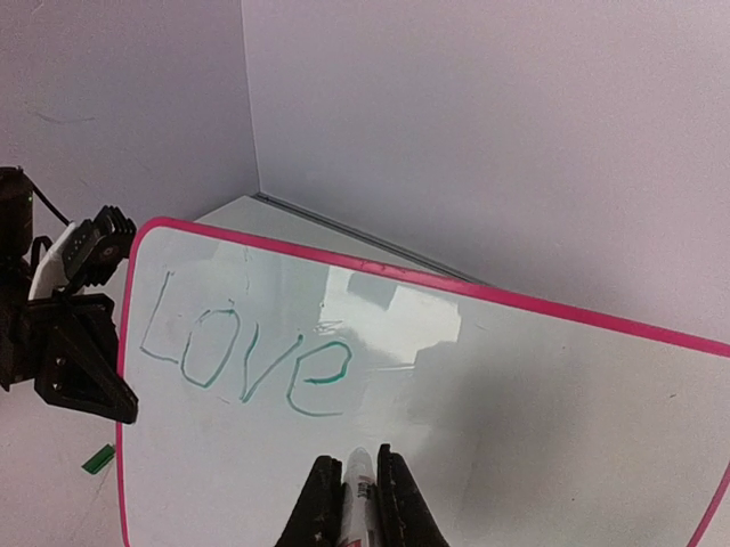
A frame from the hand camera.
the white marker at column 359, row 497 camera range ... 2.9 inches
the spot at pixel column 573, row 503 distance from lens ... 5.4 inches
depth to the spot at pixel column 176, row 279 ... 7.9 inches
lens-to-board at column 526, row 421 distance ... 5.8 inches
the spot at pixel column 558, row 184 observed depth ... 17.3 inches
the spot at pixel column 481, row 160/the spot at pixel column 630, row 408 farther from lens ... the spot at pixel column 481, row 160
